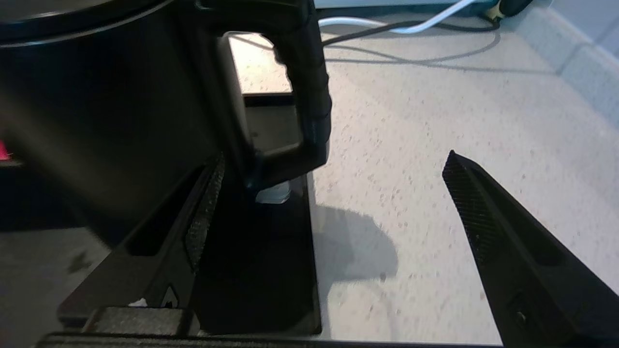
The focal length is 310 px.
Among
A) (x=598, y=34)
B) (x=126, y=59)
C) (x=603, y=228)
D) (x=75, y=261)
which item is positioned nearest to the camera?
(x=126, y=59)

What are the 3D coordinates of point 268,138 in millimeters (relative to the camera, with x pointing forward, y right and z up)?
(333, -45, 40)

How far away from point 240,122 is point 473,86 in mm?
333

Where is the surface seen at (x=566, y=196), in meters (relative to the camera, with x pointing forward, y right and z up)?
(0.298, 0.247, -0.019)

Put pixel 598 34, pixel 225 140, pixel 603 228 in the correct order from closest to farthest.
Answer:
pixel 225 140
pixel 603 228
pixel 598 34

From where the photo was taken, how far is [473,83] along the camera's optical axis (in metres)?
0.392

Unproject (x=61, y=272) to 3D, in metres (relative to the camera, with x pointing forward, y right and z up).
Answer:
(0.224, -0.181, -0.070)

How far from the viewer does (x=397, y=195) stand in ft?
0.939

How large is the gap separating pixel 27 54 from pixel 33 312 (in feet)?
0.633

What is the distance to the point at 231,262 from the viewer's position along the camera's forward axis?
23.0 cm

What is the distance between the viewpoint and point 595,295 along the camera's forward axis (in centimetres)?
6.5

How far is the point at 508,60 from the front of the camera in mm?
427

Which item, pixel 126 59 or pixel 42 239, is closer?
pixel 126 59

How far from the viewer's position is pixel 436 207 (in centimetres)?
28.1

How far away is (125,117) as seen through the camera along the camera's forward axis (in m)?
0.132

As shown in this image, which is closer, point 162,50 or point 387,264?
point 162,50

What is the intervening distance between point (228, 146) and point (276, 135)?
0.160 meters

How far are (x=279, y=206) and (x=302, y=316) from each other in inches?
3.43

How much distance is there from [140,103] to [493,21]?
543 millimetres

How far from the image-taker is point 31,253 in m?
0.231

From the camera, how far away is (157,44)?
120 millimetres

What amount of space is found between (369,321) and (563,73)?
0.422 meters

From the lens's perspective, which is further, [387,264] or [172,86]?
[387,264]
